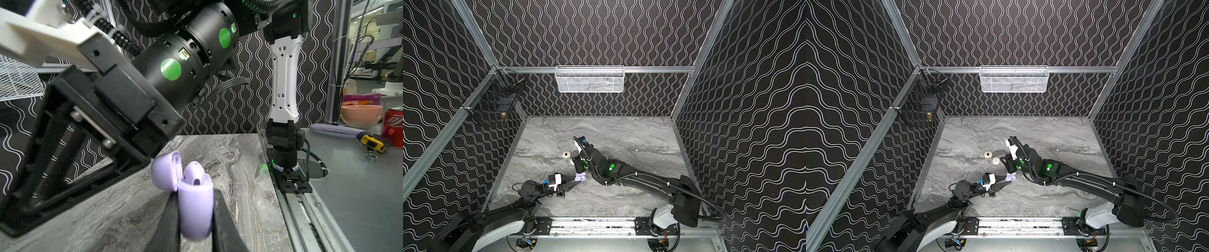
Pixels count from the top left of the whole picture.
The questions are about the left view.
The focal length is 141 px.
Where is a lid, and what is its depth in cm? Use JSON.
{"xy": [165, 172], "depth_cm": 8.2}
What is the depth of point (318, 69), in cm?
58.5
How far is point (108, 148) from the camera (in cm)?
8.4
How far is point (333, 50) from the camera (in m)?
0.542
